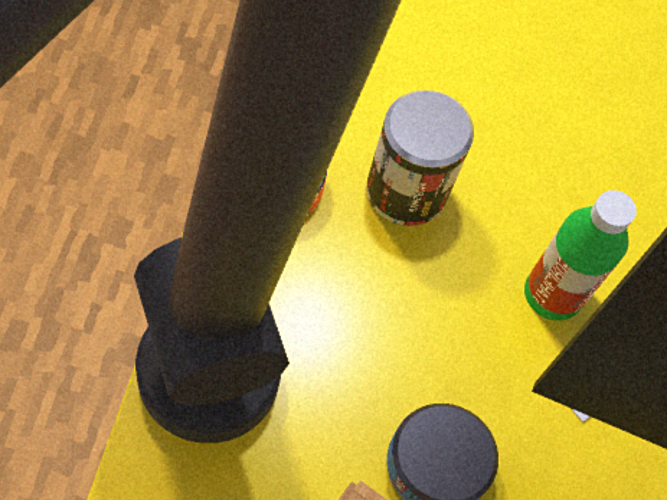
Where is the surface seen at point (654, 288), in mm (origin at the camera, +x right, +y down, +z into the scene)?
(183, 23, 648)

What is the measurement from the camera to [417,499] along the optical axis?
86.4cm

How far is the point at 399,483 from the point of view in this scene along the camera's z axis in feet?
2.856

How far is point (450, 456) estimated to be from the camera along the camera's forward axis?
2.865ft

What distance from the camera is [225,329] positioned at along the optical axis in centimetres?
74.0

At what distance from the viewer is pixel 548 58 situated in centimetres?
110.1

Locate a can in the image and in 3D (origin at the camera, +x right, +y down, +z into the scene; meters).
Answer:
(442, 458), at (0.086, 0.164, 0.871)

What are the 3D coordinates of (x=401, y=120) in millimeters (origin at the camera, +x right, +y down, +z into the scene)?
(55, -105, 918)

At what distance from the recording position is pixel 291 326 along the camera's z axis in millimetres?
944

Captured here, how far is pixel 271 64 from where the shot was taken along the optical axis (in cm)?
50.6

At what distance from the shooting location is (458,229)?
100.5 centimetres
